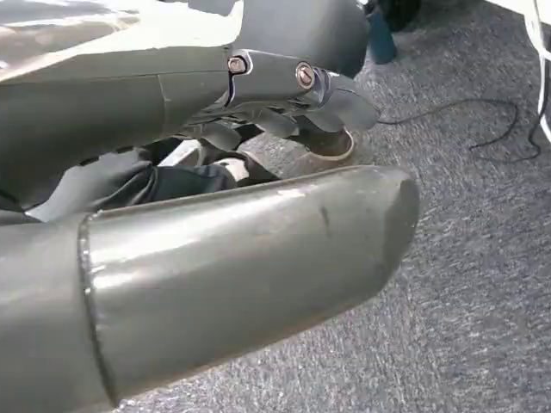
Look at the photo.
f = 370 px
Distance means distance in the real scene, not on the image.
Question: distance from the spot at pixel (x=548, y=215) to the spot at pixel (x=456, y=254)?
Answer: About 6.8 in, straight-line.

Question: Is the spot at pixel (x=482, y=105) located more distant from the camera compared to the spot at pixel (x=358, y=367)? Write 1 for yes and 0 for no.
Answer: 1

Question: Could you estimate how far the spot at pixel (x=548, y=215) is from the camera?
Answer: The camera is 25.8 in from the spot at pixel (x=548, y=215).

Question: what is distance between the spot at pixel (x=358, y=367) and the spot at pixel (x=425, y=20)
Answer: That's roughly 39.8 in.

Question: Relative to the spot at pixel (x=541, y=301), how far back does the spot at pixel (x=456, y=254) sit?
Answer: The spot at pixel (x=456, y=254) is 4.5 in farther back.

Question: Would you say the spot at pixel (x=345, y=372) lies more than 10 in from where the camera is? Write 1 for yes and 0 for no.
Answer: 1

